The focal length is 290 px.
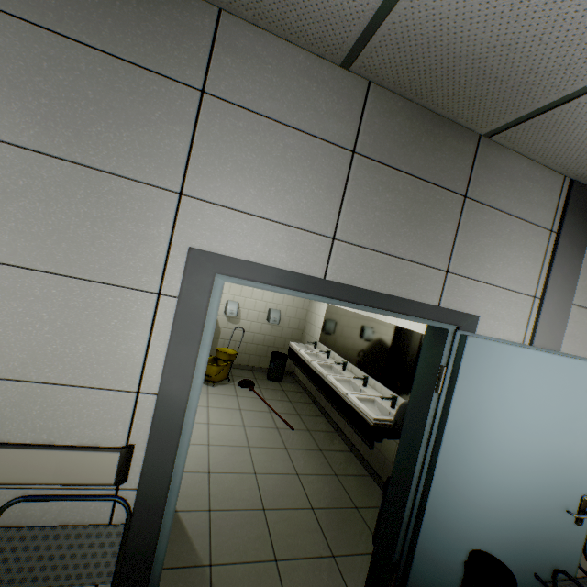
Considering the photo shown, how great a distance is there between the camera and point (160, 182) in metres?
1.37

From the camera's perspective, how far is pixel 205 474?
3051 millimetres

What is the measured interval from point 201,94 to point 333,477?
12.7 ft

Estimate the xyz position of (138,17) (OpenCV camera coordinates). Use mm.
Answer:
(-675, -1204, 1282)

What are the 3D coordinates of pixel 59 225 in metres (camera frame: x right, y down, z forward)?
(-1.01, -0.30, 1.27)

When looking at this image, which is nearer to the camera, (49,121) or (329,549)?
(49,121)

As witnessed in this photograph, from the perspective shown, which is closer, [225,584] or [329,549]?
[225,584]

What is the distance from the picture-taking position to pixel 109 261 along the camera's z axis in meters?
1.34

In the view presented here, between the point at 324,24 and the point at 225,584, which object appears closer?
the point at 324,24

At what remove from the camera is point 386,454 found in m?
3.51

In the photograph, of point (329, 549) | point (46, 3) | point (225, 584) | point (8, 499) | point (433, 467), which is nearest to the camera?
point (46, 3)

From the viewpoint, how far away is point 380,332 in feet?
13.5

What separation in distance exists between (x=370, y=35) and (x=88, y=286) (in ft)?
5.60

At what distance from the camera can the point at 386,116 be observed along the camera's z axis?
1660mm

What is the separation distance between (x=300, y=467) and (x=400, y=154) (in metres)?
3.47

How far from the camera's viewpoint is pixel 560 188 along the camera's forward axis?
210 centimetres

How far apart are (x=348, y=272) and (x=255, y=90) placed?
3.43ft

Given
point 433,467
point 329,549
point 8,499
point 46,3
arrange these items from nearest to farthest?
point 46,3, point 8,499, point 433,467, point 329,549

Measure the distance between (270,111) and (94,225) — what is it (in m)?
1.00

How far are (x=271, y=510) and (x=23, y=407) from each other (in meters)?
2.36

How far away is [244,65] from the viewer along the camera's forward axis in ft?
4.67

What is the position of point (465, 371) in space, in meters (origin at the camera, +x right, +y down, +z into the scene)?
(1.09, 0.49, 1.87)

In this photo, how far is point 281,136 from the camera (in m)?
1.50
